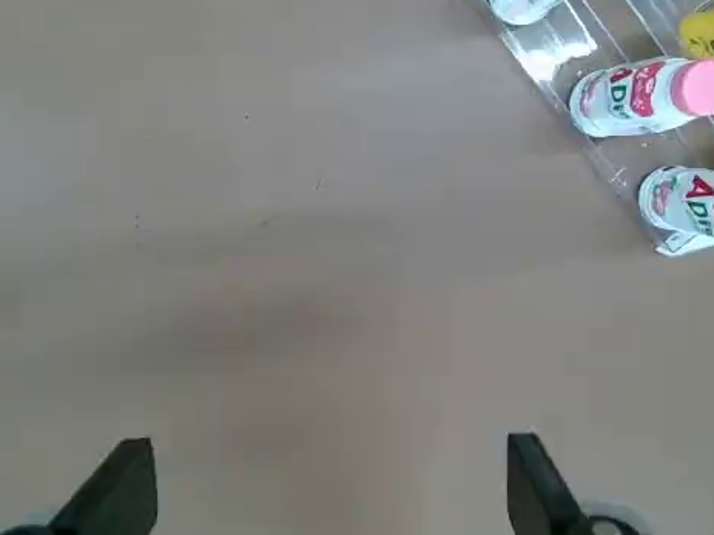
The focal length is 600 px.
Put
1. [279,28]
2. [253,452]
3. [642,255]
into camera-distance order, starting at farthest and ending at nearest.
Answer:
1. [253,452]
2. [642,255]
3. [279,28]

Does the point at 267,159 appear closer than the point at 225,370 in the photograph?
Yes

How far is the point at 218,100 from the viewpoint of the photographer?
597 millimetres

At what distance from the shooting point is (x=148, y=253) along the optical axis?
24.79 inches

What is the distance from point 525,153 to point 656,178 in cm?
13.1

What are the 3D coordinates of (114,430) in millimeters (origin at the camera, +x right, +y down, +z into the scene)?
(-266, 179, 671)

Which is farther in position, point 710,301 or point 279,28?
point 710,301

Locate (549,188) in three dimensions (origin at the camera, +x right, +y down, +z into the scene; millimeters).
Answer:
(201, -83, 615)

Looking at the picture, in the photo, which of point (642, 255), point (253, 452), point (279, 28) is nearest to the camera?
point (279, 28)

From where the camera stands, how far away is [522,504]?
128mm

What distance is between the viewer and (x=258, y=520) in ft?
2.27

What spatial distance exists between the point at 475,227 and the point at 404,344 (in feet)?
0.48

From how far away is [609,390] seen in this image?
2.167 ft

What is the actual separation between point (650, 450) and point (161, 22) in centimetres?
69.7

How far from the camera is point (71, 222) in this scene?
62.3cm

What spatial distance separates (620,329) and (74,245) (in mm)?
589

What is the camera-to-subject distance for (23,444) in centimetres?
67.4

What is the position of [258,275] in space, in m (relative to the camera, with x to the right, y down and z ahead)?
(-0.104, 0.007, 0.634)

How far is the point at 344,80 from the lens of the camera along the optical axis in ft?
1.94

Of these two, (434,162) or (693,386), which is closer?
(434,162)

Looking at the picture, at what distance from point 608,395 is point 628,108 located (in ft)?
1.10

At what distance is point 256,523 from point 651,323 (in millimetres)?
492

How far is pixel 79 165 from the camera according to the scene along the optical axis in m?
0.61
